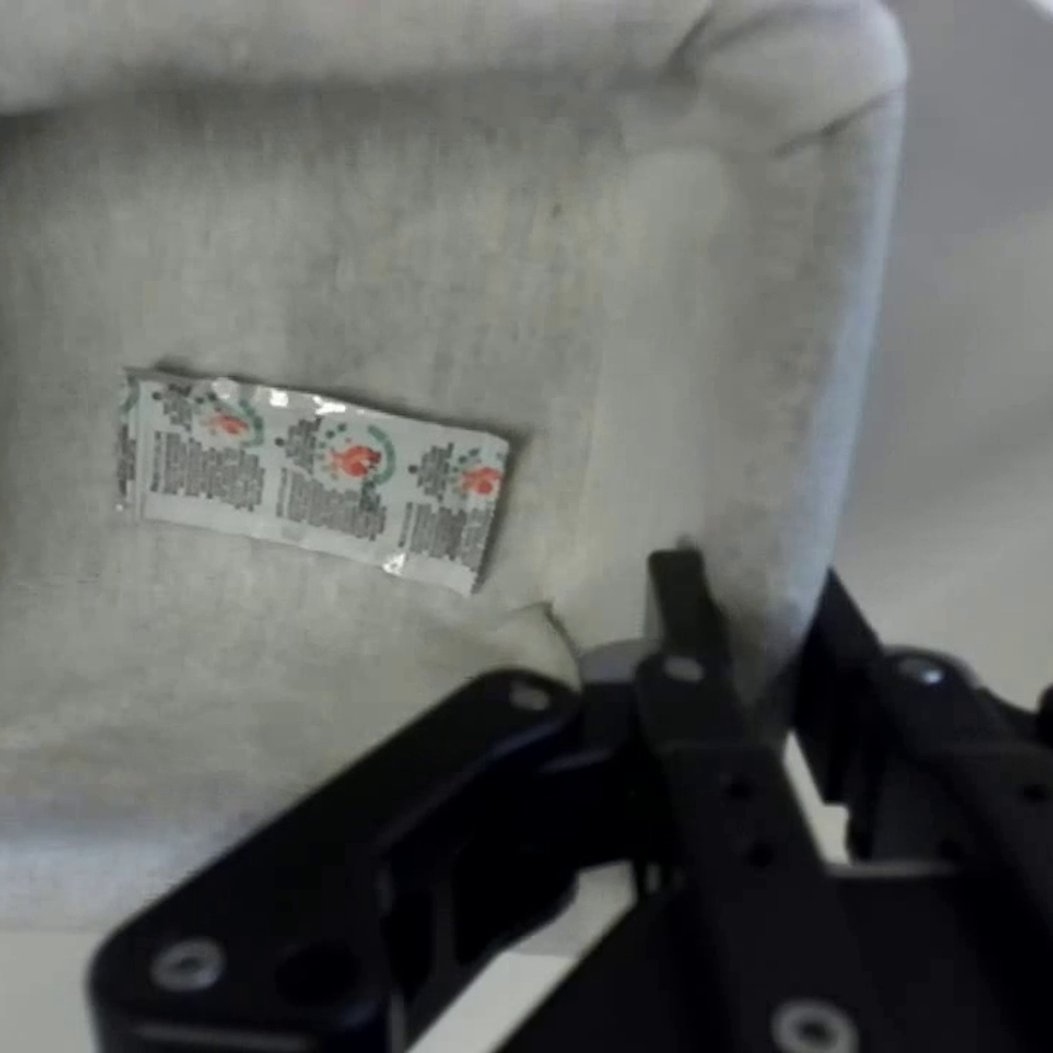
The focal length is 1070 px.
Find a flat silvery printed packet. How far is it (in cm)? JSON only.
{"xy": [313, 480], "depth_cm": 23.5}
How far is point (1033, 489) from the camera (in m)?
0.317
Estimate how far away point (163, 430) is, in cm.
22.9
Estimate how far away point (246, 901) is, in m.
0.089
